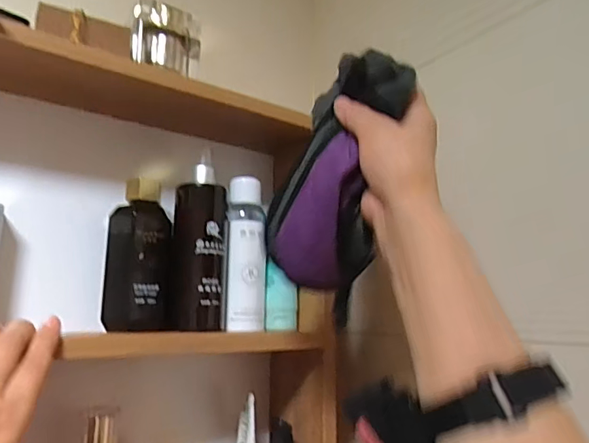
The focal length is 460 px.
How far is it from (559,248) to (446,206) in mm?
146

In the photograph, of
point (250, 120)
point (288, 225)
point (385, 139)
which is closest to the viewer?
point (385, 139)

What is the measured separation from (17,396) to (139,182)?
23.1cm

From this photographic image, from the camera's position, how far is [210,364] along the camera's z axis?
53.5 cm

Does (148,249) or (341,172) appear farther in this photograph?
(148,249)

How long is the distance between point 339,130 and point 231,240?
20.3 centimetres

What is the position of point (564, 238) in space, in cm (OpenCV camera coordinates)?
(24.5, 1.6, 42.1)

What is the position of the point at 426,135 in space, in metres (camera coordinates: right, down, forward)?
(0.092, -0.059, 0.324)

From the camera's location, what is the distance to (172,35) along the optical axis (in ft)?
1.53

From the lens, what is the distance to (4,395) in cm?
28.6

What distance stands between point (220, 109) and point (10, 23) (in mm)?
226

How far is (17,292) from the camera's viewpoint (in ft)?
1.39

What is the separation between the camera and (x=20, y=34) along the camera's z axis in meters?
0.37

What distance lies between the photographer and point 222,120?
1.809ft

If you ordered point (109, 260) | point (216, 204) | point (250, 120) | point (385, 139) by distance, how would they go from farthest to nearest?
point (250, 120) > point (216, 204) > point (109, 260) > point (385, 139)

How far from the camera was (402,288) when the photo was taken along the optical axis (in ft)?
0.95

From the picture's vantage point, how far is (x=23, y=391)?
295 millimetres

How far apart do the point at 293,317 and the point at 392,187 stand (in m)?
0.26

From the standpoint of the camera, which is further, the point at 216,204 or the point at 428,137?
the point at 216,204

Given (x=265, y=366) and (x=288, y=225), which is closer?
(x=288, y=225)

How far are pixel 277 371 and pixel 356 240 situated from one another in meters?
0.27

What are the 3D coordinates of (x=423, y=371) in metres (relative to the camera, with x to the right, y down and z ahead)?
(0.074, 0.086, 0.268)

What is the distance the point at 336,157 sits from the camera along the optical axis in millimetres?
344
